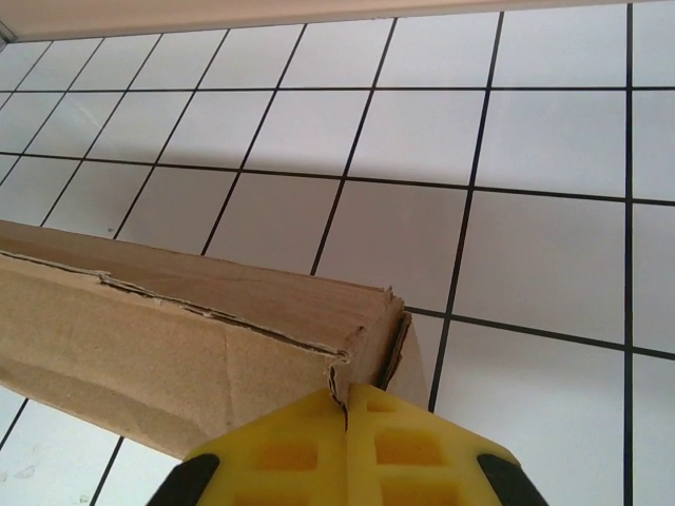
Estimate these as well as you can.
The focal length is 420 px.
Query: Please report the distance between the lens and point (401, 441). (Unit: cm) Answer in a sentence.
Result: Seen from the camera, point (401, 441) lies at a depth of 7.0 cm.
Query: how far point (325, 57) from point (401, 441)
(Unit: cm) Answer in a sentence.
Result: Going straight from point (325, 57) to point (401, 441) covers 41.5 cm.
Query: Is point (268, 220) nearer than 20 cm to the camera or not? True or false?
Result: false
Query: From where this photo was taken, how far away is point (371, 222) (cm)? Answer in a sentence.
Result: Point (371, 222) appears at a camera distance of 31.3 cm.
